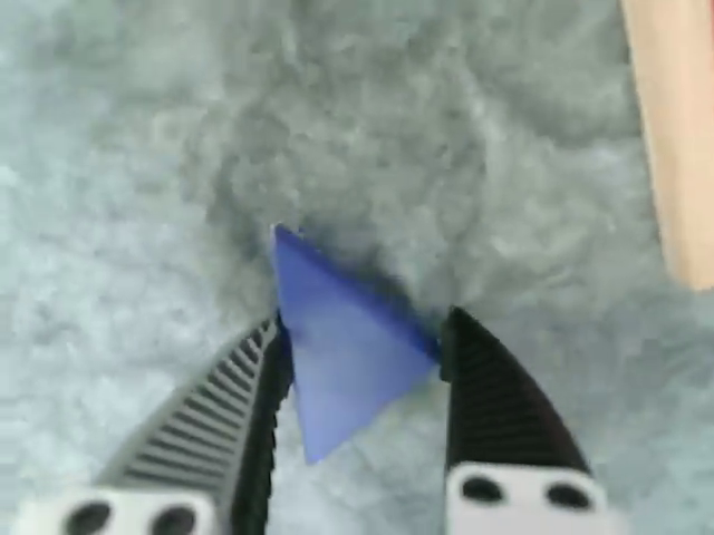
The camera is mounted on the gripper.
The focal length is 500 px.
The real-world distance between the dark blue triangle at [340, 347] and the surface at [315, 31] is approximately 6cm.
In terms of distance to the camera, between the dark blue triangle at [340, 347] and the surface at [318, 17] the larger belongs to the dark blue triangle at [340, 347].
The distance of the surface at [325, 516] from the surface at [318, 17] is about 14cm.
